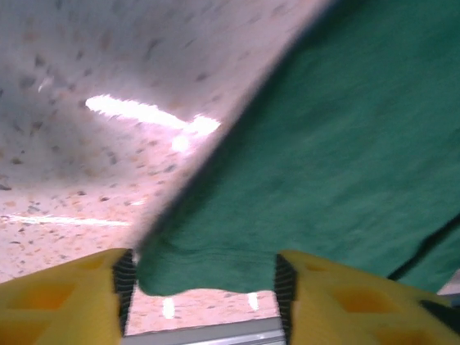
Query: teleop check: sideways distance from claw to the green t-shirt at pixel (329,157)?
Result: 0.051 m to the right, roughly.
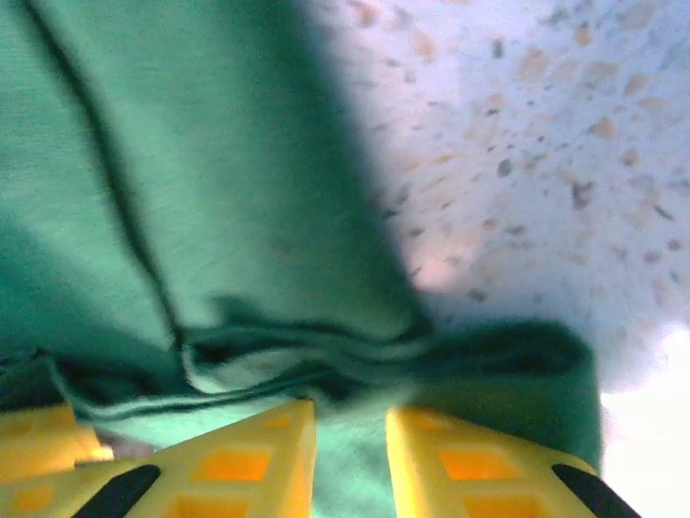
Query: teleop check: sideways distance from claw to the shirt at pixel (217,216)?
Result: 0.026 m to the left, roughly.
